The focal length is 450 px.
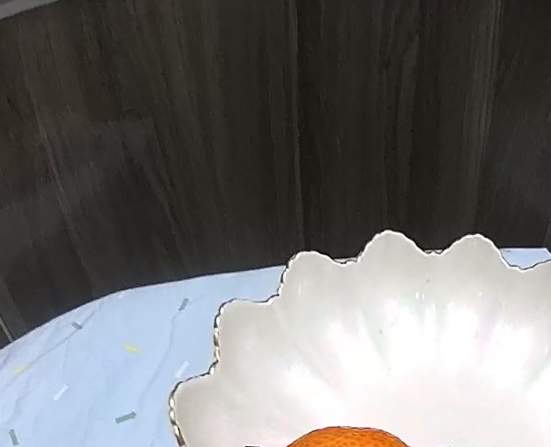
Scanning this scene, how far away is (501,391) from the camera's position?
0.25 meters

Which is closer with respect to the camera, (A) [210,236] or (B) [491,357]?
(B) [491,357]

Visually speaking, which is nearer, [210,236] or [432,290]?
[432,290]

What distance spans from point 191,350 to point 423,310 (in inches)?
6.61

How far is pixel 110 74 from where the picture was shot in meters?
0.42

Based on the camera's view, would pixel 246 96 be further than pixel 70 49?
Yes

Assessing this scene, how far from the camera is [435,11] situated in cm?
41.0

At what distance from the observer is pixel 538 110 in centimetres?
36.9

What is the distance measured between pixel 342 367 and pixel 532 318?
0.13 metres

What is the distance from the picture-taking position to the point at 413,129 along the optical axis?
0.49 metres

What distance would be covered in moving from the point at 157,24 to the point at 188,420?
39.4 centimetres

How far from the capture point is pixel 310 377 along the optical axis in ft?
0.86

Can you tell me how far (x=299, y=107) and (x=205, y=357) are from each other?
401mm

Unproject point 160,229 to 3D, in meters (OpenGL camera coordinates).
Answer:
(-0.135, -0.002, -0.525)

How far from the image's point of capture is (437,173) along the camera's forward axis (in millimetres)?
487

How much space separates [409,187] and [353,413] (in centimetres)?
33.6

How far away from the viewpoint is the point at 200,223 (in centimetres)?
56.5

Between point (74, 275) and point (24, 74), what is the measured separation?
8.64 inches

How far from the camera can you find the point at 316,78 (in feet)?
1.86

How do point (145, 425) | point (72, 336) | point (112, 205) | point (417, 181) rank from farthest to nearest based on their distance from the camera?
point (417, 181) → point (112, 205) → point (72, 336) → point (145, 425)

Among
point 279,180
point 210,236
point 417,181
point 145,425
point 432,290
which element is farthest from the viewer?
point 279,180

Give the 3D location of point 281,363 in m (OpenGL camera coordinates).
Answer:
(0.003, -0.082, -0.257)

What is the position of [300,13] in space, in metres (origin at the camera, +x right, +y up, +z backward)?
(0.022, 0.274, -0.541)
